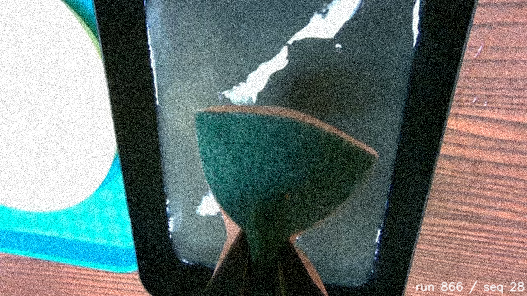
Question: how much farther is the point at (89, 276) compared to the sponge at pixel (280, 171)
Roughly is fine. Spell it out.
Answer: two hundred one millimetres

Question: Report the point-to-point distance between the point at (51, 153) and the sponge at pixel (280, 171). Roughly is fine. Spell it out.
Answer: two hundred thirty-three millimetres

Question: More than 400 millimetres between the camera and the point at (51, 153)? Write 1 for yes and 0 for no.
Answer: 0

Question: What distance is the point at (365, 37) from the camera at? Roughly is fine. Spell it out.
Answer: one hundred sixty-one millimetres

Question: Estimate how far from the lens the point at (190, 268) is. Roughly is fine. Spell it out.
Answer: two hundred thirty-nine millimetres

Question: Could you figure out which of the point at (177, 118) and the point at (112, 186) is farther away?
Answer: the point at (112, 186)

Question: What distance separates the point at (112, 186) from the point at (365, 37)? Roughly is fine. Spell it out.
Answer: two hundred thirty millimetres

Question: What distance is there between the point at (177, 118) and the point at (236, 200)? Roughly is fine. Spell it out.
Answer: one hundred thirty-six millimetres

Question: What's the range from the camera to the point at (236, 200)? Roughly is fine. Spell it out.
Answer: seventy-nine millimetres

